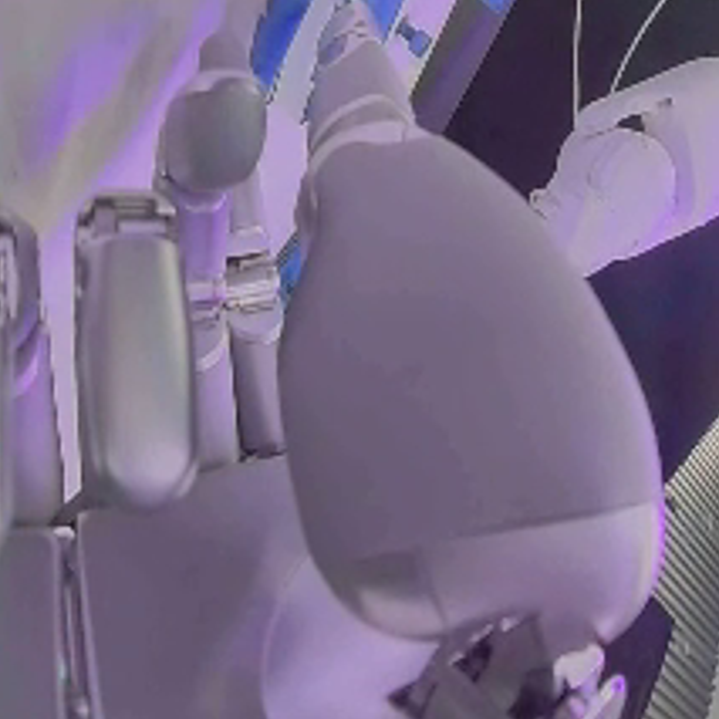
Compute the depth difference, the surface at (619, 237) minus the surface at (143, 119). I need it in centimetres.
22.2
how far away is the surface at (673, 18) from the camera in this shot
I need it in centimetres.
51.7
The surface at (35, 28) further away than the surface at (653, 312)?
no
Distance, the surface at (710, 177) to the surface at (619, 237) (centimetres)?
9.5
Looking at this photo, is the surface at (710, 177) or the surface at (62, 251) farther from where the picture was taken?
surface at (710, 177)
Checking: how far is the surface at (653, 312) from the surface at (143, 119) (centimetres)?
109.0
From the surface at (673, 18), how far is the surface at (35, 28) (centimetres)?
79.0
